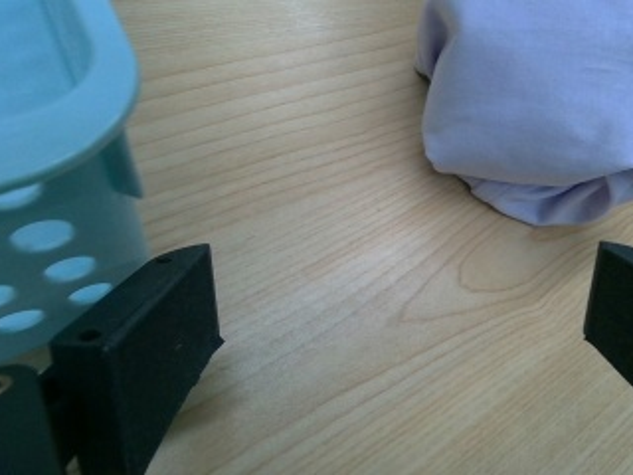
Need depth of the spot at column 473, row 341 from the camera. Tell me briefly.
It's about 14.1 centimeters away.
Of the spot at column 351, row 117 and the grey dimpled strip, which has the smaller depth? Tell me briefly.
I can't answer that: there isn't a grey dimpled strip in the photo.
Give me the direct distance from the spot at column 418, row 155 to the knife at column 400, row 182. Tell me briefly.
I can't tell, because I don't see any knife.
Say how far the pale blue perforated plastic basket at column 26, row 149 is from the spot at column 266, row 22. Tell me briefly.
approx 17.7 centimeters
